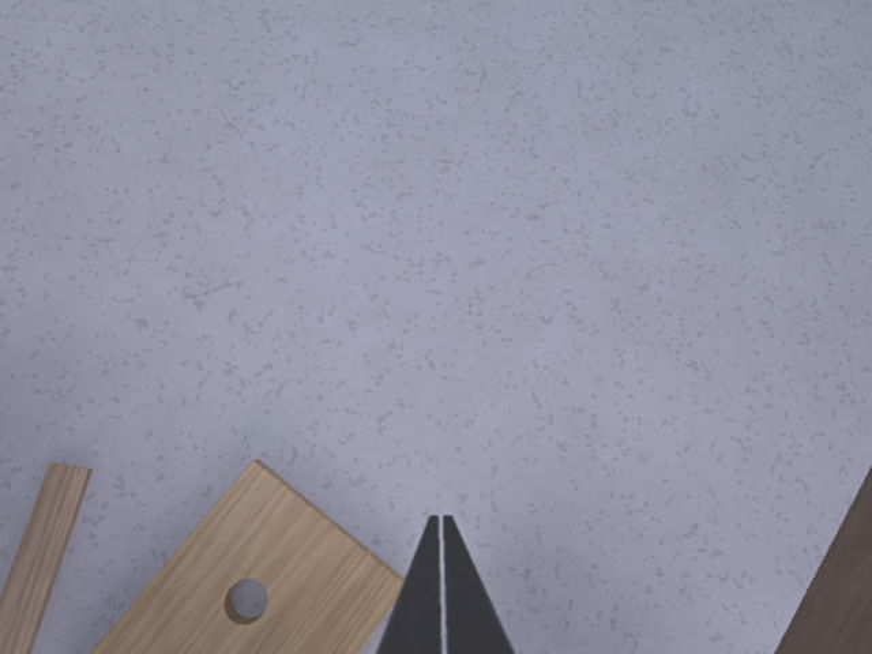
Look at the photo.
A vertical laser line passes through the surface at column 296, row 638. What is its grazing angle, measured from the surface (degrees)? 90°
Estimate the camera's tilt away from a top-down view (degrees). 15°
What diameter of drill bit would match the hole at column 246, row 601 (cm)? 1.9 centimetres
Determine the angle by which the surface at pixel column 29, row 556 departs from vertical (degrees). 90°
